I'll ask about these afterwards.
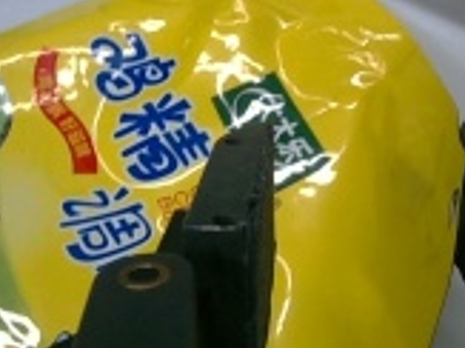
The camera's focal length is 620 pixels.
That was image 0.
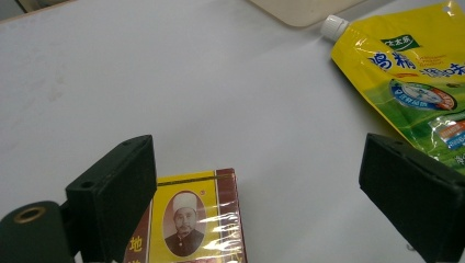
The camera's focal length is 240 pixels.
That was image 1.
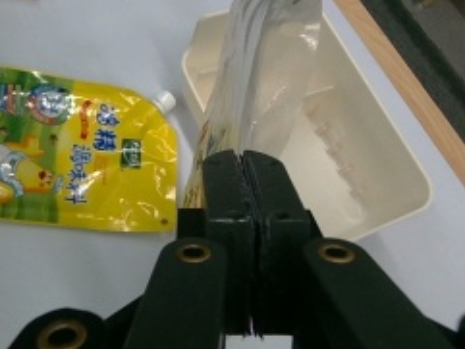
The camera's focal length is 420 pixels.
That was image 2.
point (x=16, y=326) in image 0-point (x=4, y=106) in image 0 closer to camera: point (x=16, y=326) in image 0
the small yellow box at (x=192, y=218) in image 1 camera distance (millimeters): 122
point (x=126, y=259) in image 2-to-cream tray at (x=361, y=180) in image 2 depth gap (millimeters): 69
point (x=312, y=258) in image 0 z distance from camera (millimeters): 121
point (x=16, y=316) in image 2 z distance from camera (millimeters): 326
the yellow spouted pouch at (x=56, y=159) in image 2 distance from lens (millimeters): 366
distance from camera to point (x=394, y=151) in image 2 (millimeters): 386
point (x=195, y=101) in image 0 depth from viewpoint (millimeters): 163
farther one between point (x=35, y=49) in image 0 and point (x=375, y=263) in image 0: point (x=35, y=49) in image 0
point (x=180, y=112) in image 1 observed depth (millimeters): 196
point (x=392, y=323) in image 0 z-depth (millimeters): 109
